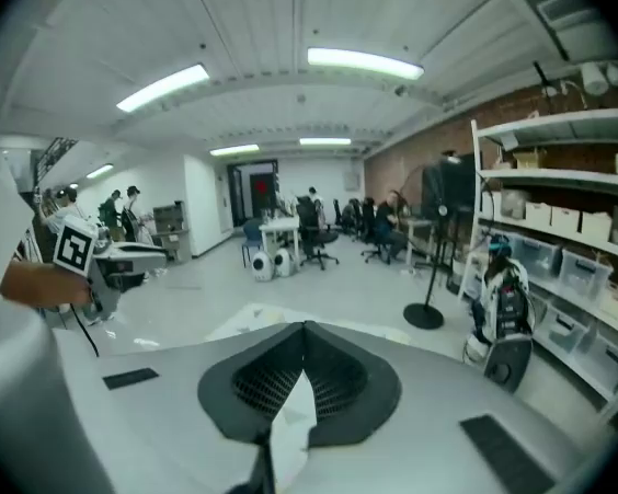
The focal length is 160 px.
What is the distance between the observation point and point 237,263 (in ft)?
9.94

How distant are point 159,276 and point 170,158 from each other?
2492 millimetres

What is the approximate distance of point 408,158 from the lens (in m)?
3.07

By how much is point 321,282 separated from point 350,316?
77.0cm

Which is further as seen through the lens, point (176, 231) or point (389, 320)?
point (176, 231)

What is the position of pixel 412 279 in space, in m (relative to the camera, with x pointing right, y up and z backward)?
(1.485, -0.478, -2.154)

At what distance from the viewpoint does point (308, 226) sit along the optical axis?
2720 millimetres

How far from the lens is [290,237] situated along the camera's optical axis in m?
4.23

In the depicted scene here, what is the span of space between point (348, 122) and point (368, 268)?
10.442 ft

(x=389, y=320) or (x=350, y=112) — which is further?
(x=350, y=112)

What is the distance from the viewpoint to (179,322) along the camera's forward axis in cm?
138.8

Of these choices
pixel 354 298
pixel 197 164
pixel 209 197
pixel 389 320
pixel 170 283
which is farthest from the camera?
pixel 209 197

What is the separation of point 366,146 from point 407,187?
1982 millimetres

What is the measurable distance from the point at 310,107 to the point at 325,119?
2.094ft

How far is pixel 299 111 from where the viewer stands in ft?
8.52

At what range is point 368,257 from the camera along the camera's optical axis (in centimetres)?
292.4

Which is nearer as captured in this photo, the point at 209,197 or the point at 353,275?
the point at 353,275

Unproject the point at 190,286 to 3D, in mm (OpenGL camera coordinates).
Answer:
(-1789, -610, -2148)

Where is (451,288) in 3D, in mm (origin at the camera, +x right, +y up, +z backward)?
(1828, -544, -1723)

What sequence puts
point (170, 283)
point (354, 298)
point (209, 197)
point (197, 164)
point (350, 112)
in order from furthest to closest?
point (209, 197)
point (197, 164)
point (350, 112)
point (170, 283)
point (354, 298)

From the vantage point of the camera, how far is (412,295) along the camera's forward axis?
1817mm

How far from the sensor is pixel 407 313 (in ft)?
4.79

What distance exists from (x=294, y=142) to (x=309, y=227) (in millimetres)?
2993
